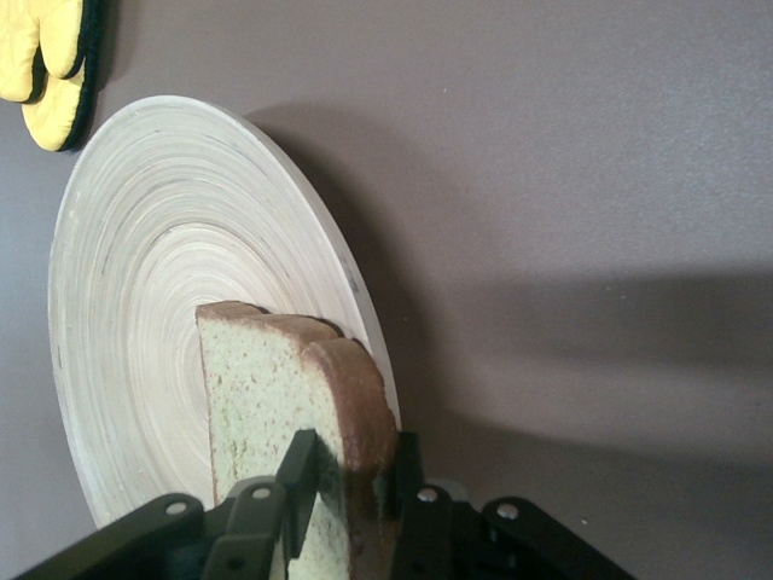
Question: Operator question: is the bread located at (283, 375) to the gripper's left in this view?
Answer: Yes.

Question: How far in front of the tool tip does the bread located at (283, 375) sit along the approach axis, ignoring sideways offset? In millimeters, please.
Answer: 8

